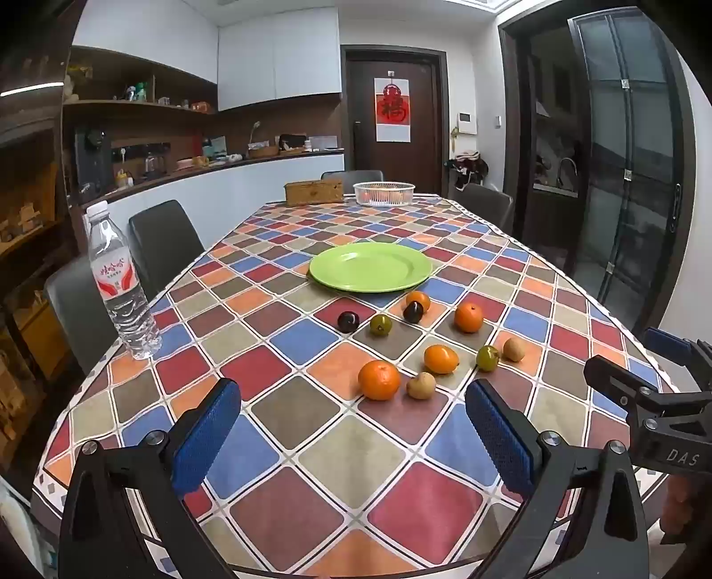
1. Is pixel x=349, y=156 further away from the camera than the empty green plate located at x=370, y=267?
Yes.
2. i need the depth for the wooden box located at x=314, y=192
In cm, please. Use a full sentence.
The distance between the lens and the wooden box located at x=314, y=192 is 109.5 centimetres.
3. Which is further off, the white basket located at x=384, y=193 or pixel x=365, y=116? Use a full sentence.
From the camera's viewpoint, the farther of the white basket located at x=384, y=193 and pixel x=365, y=116 is pixel x=365, y=116.
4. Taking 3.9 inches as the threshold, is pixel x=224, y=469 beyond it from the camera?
Yes.
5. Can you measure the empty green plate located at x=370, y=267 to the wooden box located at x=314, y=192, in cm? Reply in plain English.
Straight-line distance, the empty green plate located at x=370, y=267 to the wooden box located at x=314, y=192: 74.4 centimetres.
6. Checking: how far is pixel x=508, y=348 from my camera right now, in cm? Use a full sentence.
Pixel x=508, y=348 is at a depth of 28.0 centimetres.
